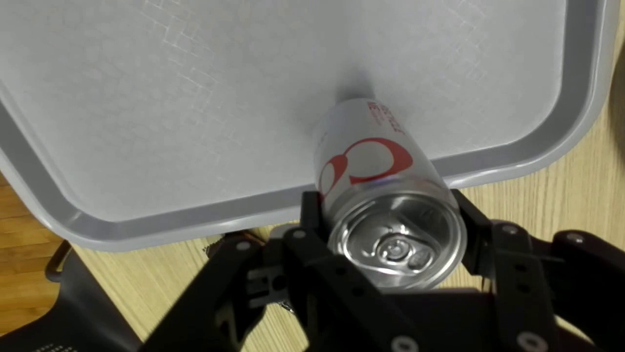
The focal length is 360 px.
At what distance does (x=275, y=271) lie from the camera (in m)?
0.114

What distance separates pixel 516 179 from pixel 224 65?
9.04 inches

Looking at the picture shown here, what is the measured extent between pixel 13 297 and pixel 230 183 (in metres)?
1.646

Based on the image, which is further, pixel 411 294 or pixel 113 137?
pixel 113 137

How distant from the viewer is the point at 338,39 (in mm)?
226

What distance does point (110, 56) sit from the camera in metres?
0.234

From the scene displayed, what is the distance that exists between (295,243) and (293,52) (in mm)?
153

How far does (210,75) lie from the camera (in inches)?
9.38

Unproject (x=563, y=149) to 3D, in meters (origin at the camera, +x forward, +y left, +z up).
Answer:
(0.241, -0.167, 0.015)

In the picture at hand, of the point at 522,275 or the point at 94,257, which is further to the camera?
the point at 94,257

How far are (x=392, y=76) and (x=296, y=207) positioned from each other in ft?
0.382

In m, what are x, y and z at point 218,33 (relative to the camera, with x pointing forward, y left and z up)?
(0.226, 0.062, 0.087)

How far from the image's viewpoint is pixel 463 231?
0.444 ft

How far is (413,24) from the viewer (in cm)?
22.1

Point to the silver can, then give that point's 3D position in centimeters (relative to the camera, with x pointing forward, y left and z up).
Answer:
(366, 161), at (15.2, -2.2, 0.4)

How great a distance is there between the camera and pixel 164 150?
10.45 inches

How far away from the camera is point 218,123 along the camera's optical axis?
0.833 feet

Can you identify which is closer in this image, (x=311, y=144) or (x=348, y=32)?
(x=348, y=32)
